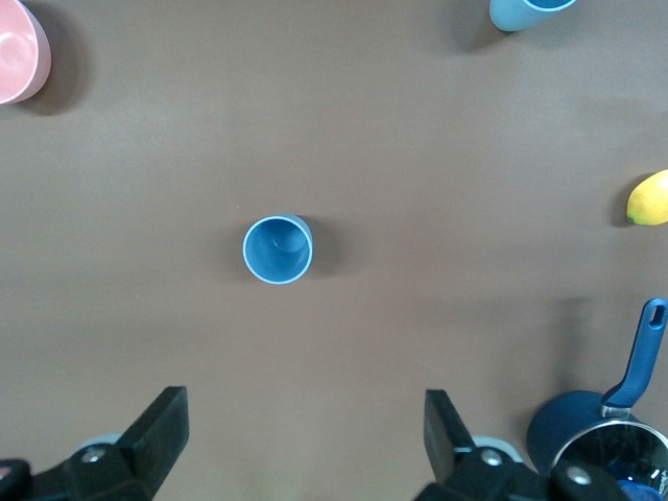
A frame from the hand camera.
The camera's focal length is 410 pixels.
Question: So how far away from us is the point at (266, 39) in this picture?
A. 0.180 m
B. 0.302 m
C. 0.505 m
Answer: C

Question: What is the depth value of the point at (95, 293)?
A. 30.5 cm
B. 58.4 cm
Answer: B

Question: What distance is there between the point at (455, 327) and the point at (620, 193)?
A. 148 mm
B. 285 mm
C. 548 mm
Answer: B

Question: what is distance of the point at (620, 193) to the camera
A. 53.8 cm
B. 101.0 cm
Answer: A

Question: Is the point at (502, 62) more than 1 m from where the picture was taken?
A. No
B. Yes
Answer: A

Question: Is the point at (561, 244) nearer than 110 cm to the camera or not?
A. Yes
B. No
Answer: A

